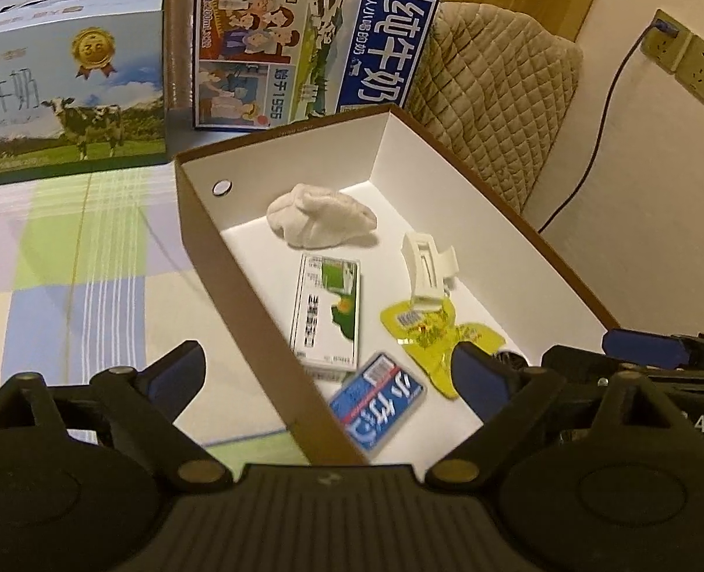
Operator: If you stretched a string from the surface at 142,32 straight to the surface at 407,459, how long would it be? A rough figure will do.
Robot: 45 cm.
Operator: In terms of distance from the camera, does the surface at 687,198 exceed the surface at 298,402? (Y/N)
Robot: Y.
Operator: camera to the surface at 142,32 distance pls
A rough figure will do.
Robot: 32 cm.
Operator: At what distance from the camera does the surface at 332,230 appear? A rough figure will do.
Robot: 42 cm.
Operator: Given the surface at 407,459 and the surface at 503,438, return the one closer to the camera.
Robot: The surface at 503,438.
